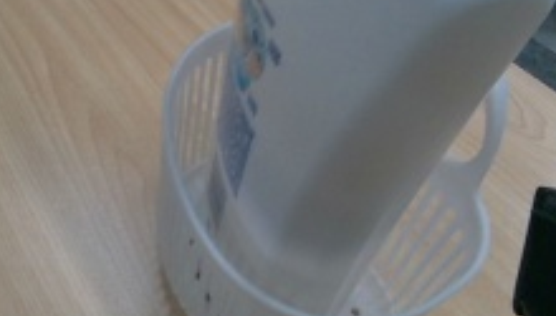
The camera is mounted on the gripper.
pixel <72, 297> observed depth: 23.9 cm
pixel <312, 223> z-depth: 16.1 cm
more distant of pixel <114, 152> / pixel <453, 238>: pixel <114, 152>
